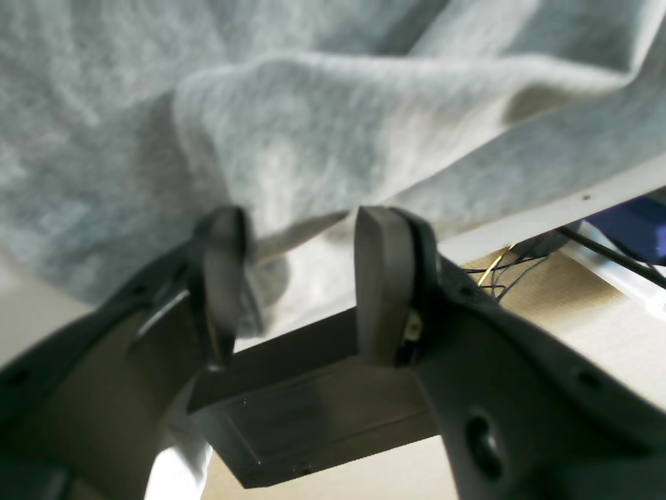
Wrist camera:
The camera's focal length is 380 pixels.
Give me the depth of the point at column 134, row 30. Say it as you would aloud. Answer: Twelve centimetres.
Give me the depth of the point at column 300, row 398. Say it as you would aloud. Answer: Fifty-eight centimetres.
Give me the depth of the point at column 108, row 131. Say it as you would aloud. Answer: Thirteen centimetres.
